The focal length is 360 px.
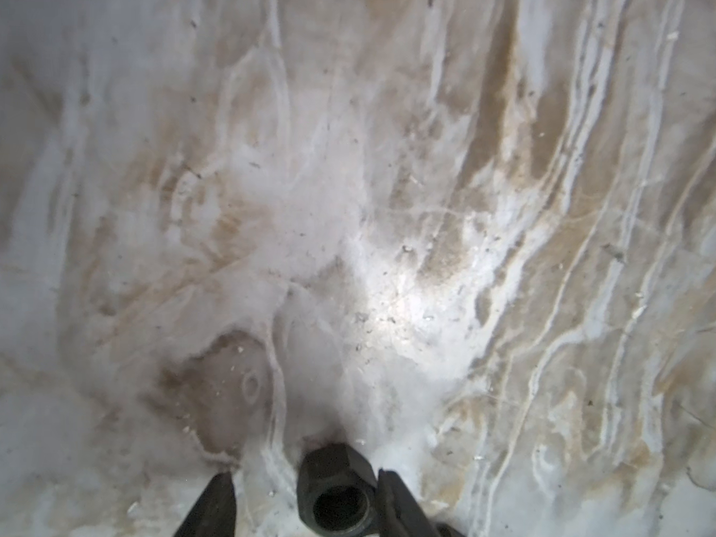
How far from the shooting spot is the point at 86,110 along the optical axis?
0.070 metres

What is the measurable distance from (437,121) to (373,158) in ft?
0.054

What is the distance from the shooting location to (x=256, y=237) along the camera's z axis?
84mm

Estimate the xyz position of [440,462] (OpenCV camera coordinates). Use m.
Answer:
(0.025, 0.057, 0.113)

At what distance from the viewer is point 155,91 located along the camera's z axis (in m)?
0.073

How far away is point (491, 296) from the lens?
104mm

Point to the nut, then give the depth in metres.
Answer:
[338, 495], 0.098 metres

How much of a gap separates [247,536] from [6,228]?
10.2 centimetres

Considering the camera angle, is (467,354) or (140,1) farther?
(467,354)

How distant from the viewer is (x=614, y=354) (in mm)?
119

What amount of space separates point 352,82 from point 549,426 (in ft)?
0.363

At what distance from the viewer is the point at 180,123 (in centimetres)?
7.5

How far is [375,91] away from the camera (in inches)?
3.32

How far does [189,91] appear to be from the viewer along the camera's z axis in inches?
2.93

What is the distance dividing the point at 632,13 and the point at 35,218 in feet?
0.463

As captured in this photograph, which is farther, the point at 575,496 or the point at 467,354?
the point at 575,496

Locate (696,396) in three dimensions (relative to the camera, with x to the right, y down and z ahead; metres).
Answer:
(0.108, 0.039, 0.131)

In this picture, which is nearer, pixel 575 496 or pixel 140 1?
pixel 140 1
